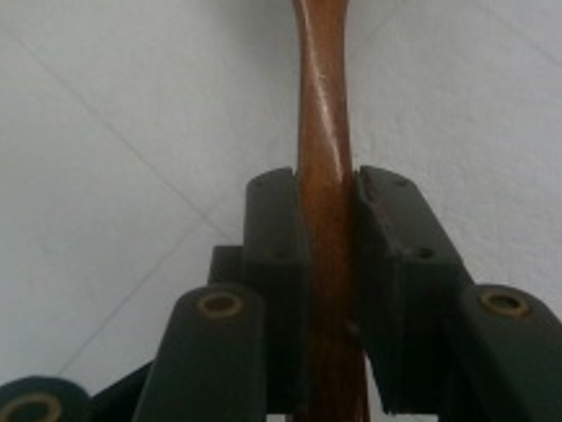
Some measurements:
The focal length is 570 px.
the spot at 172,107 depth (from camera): 15.6 centimetres.
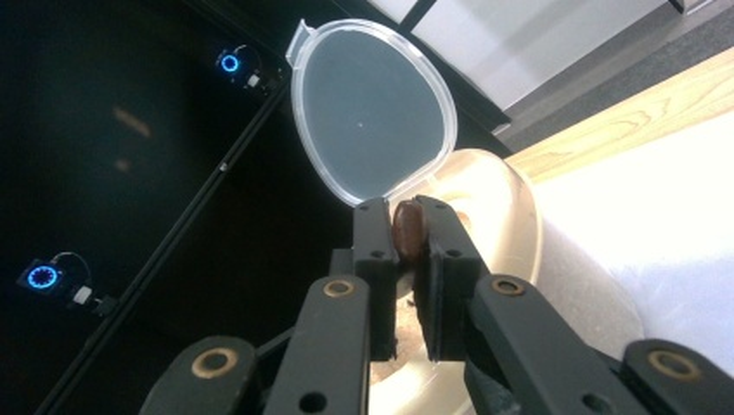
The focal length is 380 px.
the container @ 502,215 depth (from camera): 18.3 centimetres.
